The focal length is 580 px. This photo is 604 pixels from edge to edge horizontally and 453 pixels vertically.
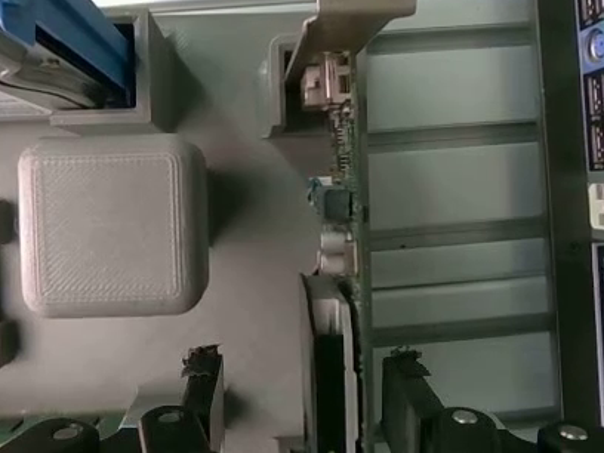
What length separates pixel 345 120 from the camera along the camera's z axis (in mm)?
165

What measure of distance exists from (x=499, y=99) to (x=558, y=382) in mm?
116

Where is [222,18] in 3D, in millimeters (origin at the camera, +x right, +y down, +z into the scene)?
(-31, -83, 227)

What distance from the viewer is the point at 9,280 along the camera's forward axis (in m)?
0.224

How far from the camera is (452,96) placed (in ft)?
0.784

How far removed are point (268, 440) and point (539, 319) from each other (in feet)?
0.399

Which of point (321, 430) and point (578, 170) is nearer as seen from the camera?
point (321, 430)

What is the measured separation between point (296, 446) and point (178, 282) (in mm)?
163

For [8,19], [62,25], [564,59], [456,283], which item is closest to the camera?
[8,19]

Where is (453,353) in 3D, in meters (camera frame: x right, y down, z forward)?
(0.062, 0.052, 0.246)

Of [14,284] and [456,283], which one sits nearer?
[14,284]

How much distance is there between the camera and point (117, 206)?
0.089 m

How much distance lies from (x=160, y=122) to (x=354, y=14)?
4.28 inches

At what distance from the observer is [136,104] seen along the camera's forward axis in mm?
188

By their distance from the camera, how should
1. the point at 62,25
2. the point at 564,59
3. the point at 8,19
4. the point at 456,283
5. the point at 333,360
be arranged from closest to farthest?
the point at 8,19 → the point at 62,25 → the point at 333,360 → the point at 564,59 → the point at 456,283

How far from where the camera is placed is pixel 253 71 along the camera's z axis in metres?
0.228

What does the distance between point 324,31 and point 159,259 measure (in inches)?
2.60

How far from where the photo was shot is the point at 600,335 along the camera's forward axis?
0.764ft

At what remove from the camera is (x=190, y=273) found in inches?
3.63

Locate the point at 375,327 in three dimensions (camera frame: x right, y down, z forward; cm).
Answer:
(3.0, 4.1, 24.4)

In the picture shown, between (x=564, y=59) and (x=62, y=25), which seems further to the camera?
(x=564, y=59)

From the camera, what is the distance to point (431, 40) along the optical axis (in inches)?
9.32

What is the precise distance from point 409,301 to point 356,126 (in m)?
0.114
